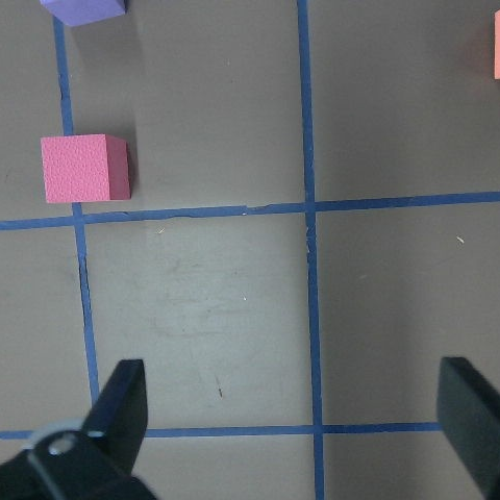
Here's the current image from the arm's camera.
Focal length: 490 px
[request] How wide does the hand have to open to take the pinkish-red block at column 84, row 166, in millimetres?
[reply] It measures about 77 mm.
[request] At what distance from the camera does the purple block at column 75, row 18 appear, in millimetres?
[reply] Estimated at 464 mm.
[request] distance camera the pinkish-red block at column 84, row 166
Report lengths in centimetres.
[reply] The depth is 44.1 cm.
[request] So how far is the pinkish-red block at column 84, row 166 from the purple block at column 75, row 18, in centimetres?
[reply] Best guess: 14.8 cm.
